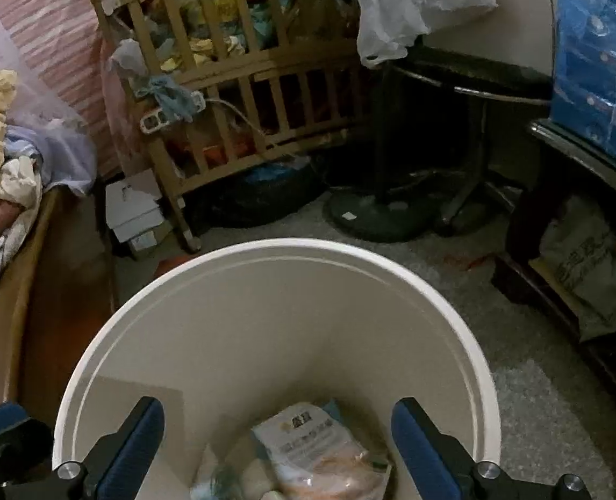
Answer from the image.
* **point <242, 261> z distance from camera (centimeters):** 25.1
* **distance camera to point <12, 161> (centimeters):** 37.3
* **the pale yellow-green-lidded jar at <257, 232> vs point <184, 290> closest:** No pale yellow-green-lidded jar in view
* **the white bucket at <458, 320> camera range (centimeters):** 18.0
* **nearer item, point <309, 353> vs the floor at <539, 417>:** point <309, 353>
